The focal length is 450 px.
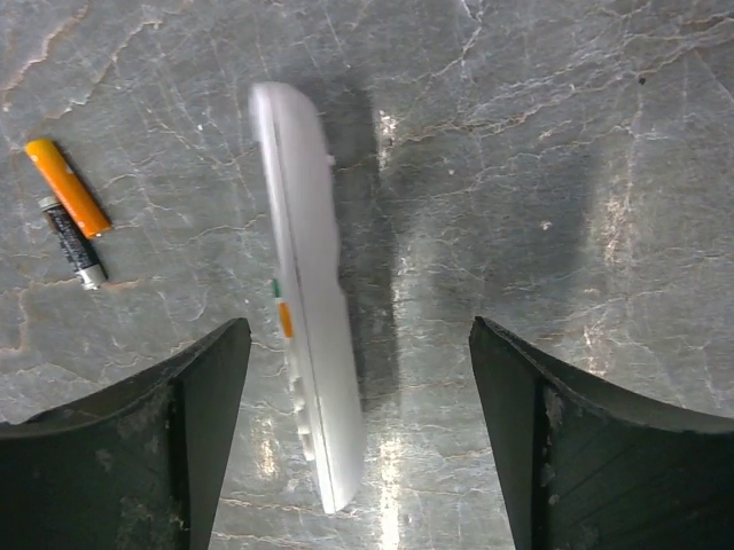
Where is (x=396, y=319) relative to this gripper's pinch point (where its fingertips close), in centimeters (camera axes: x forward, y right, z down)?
(1.7, 1.4, -0.2)

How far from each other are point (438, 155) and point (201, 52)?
90mm

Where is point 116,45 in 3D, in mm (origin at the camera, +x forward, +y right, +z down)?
(162, -91, -84)

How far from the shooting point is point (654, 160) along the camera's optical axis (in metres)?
0.126

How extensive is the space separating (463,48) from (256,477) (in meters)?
0.205

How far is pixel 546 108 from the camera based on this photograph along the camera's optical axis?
0.129 metres

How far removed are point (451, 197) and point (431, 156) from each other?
0.015m

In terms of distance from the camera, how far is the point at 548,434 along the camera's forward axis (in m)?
0.091

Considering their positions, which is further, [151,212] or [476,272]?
[151,212]

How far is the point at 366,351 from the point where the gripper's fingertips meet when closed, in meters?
0.028

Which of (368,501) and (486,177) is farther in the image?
(368,501)

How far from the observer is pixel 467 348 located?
163 millimetres

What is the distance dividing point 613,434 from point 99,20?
0.200m

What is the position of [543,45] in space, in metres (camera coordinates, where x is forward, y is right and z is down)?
(0.124, 0.050, -0.064)

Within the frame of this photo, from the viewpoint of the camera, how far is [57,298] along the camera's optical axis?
0.217 metres

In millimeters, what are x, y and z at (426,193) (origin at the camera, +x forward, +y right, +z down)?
(148, 20, -27)

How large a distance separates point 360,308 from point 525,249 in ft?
0.206

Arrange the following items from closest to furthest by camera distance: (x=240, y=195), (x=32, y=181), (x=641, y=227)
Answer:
(x=641, y=227), (x=240, y=195), (x=32, y=181)

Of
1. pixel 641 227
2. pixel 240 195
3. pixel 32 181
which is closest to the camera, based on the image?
pixel 641 227

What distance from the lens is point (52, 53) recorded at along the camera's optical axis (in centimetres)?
17.1

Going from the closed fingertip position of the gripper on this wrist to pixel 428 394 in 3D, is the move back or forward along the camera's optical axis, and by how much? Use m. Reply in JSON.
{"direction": "forward", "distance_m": 0.025}

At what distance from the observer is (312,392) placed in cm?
14.2

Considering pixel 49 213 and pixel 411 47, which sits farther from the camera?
pixel 49 213

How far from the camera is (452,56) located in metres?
0.131

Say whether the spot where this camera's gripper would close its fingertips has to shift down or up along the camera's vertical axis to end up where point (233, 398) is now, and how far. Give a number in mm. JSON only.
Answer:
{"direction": "down", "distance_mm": 18}

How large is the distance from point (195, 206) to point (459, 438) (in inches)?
5.44

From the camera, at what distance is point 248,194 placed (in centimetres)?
16.7
